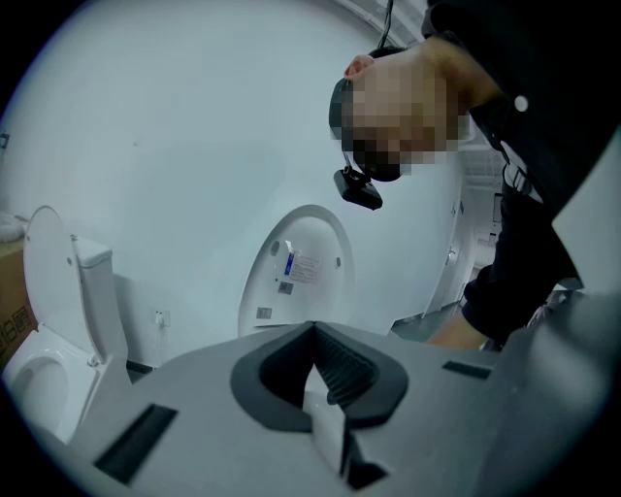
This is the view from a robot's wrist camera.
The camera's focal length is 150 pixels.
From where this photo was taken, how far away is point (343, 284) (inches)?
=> about 23.6 in
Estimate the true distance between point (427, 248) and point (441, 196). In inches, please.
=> about 22.6 in
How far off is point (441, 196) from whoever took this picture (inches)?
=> about 44.4 in
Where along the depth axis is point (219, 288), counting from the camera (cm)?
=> about 47.6 cm
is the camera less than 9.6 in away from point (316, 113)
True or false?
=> false
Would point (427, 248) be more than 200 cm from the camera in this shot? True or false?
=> false
